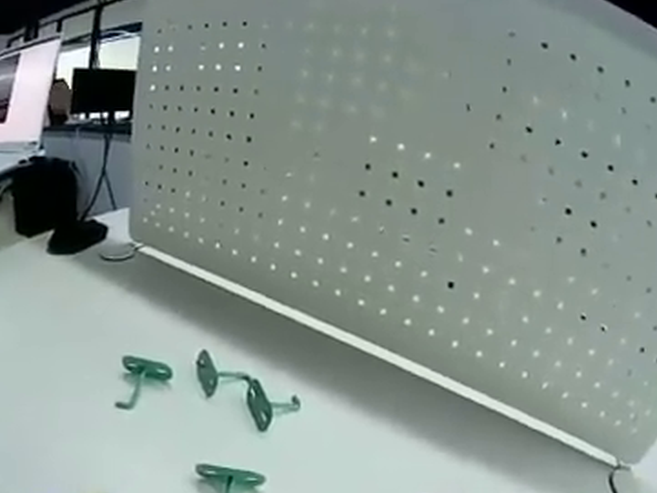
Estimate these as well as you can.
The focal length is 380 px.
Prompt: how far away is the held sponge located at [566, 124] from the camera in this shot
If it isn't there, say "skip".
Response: skip

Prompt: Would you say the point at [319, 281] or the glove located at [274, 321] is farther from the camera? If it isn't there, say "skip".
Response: skip

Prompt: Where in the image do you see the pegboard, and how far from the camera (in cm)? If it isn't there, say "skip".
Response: [455, 168], 31.2 cm

